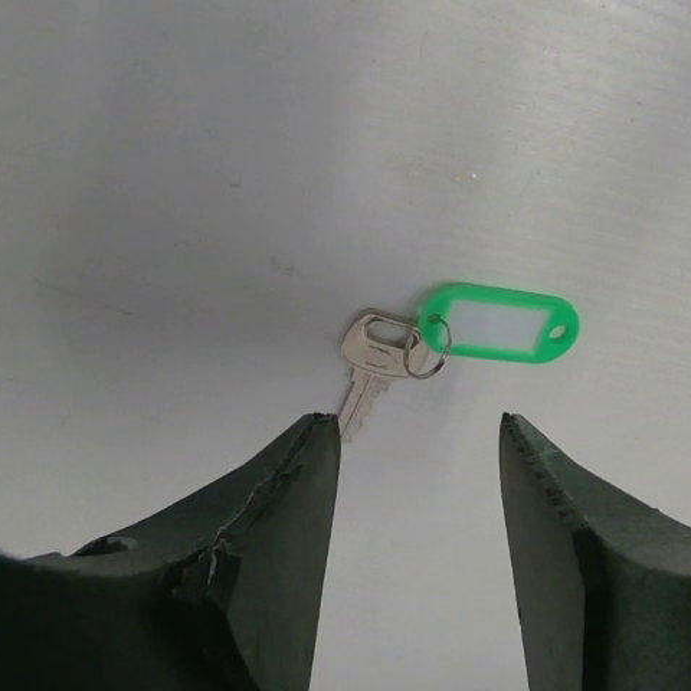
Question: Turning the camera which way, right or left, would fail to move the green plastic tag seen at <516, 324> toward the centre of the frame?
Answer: left

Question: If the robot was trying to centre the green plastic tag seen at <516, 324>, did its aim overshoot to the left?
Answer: yes

